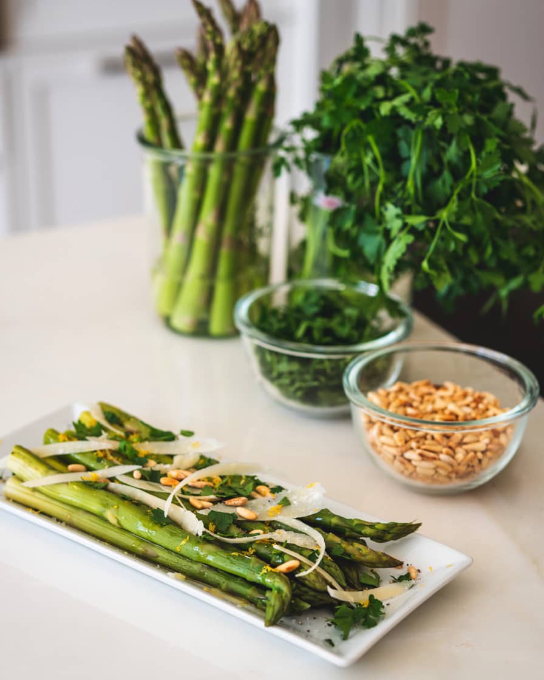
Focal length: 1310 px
Give your best guess for how wide the glass bowl of chopped herbs near (316, 337) is. Answer: 10.0cm
Jaw opening for the glass bowl of pine nuts near (440, 412)? Answer: 9.6cm
What's the grasp width for the glass jar near (207, 231)? Answer: 7.9cm
In this image, which is closer: the raw asparagus spear near (239, 192) or the cooked asparagus spear near (157, 532)? Answer: the cooked asparagus spear
How much jaw opening does the raw asparagus spear near (239, 192) require? Answer: 1.3cm
Please, the length of the raw asparagus spear near (239, 192)? Answer: 20.1cm
